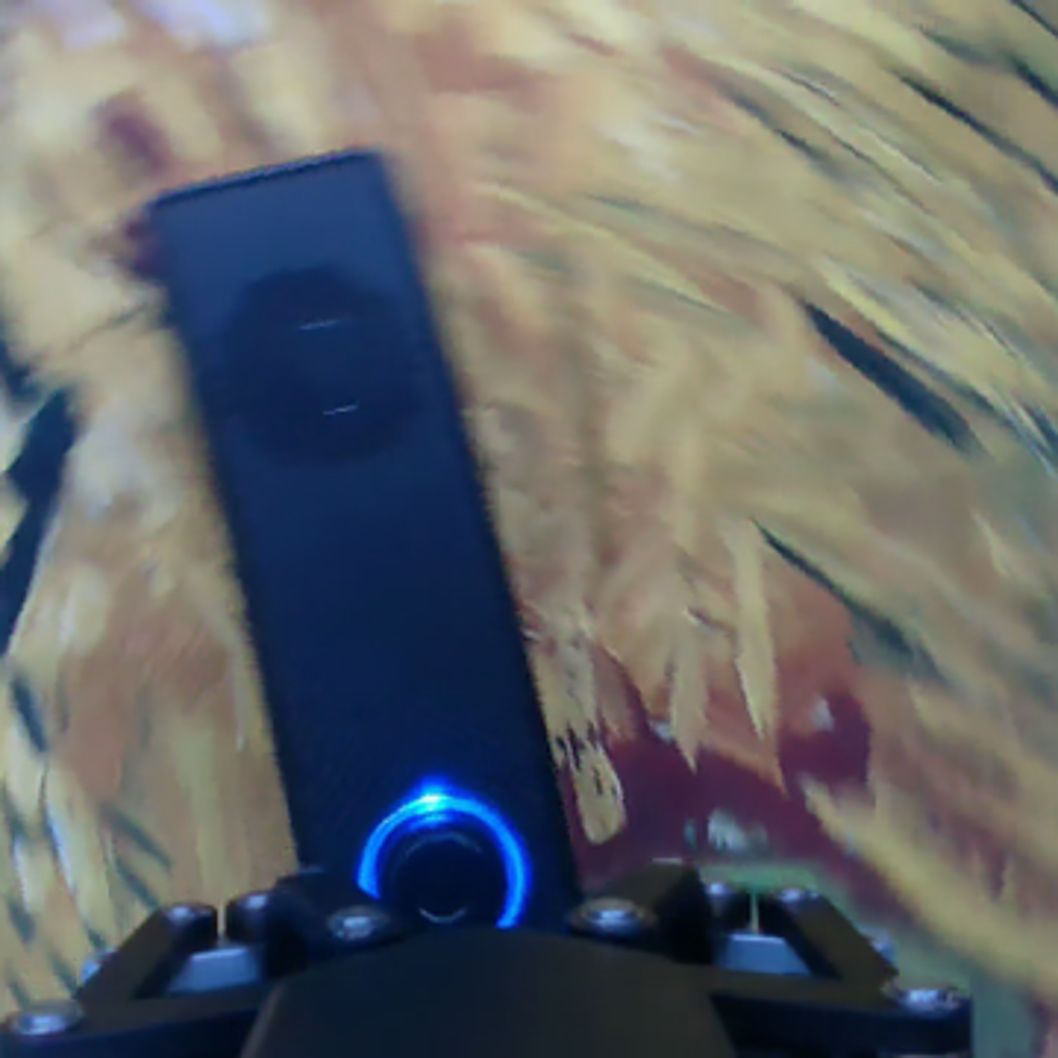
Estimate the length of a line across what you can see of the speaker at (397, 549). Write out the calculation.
Actual span ~ 5.4 cm
Opposite edges: (243, 589), (488, 527)
Span in the image = sqrt((488 - 243)**2 + (589 - 527)**2) = 253 px
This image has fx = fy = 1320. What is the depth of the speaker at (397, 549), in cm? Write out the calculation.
Distance = focal length * actual span / span in the image = 1320 * 5.4 / 253 = 28.2 cm
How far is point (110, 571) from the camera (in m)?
0.327
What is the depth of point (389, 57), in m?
0.341
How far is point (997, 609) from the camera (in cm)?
35.9
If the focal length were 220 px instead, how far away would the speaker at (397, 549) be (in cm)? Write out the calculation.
Distance = focal length * actual span / span in the image = 220 * 5.4 / 253 = 4.7 cm
